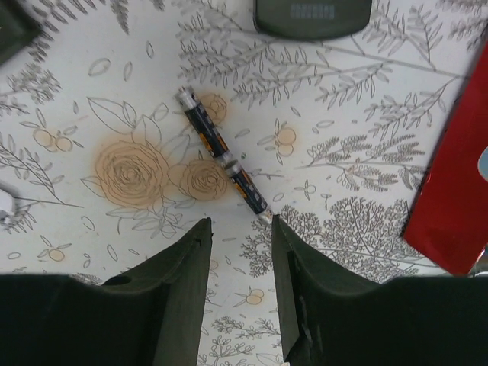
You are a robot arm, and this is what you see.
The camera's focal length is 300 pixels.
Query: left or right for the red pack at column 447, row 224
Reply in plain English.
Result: right
